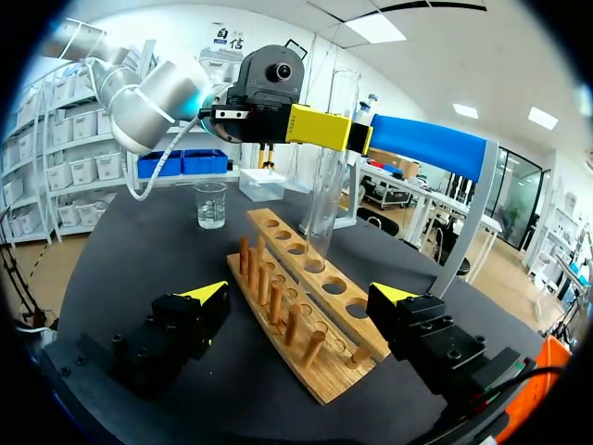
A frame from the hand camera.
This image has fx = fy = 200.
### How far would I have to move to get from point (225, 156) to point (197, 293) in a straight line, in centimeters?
186.9 centimeters.

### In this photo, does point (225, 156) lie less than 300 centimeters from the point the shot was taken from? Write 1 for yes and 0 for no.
1

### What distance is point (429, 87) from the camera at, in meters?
2.592 meters.

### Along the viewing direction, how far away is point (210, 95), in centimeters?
21.7 centimeters.

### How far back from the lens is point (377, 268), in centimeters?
33.2 centimeters.

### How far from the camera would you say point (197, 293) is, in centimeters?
8.1 centimeters.

